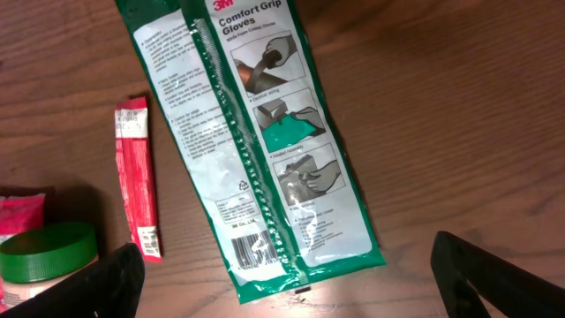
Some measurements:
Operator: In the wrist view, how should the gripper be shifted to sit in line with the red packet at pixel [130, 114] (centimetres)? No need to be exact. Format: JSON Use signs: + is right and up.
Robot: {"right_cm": -13, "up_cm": 0}
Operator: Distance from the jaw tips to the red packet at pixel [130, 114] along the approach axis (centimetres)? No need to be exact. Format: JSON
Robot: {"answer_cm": 17}
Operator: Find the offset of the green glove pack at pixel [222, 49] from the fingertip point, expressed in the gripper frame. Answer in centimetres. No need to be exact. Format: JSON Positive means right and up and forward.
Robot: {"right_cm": -5, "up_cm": 5, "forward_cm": 17}
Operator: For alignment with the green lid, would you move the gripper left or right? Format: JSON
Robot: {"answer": "left"}
